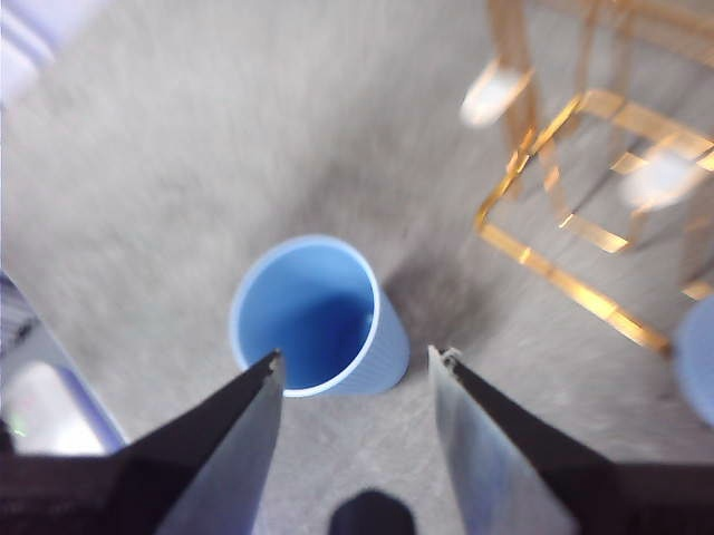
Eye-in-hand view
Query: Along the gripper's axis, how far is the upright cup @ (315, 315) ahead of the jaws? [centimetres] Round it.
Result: 17
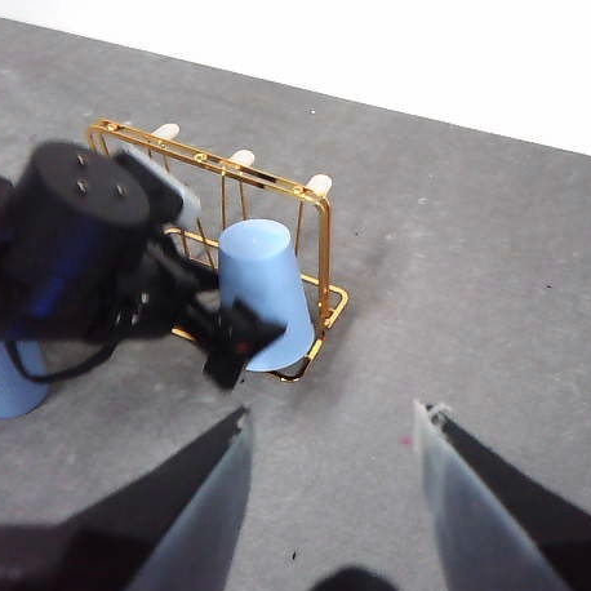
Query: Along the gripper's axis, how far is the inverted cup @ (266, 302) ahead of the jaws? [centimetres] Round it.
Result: 31
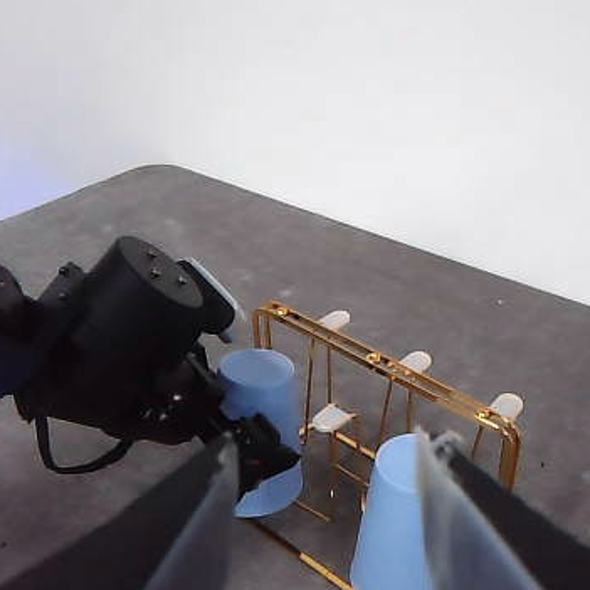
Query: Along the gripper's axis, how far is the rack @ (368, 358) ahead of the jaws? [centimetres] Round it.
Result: 37
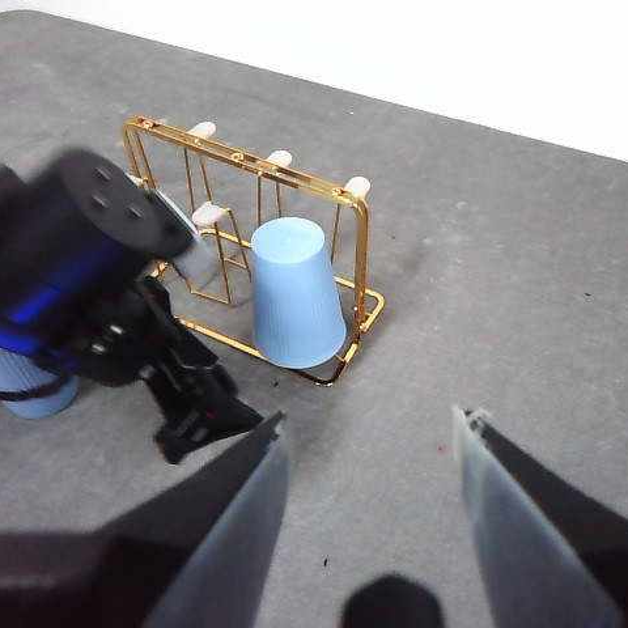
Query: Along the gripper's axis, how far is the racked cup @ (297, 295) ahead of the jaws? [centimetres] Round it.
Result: 30
